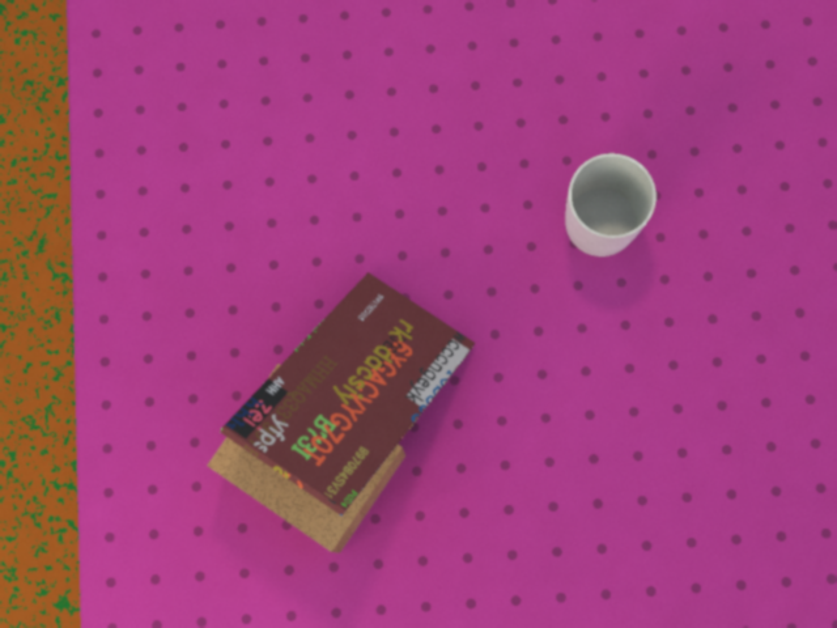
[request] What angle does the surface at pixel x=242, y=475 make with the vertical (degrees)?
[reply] approximately 90 deg
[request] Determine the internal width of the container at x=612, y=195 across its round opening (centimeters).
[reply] approximately 6 cm
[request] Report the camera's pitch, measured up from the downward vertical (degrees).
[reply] approximately 10 deg
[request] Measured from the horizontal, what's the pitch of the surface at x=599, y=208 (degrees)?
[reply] approximately 0 deg
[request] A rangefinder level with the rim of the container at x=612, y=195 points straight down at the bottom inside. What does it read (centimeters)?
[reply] approximately 7 cm
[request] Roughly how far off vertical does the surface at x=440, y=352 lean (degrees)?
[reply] approximately 52 deg
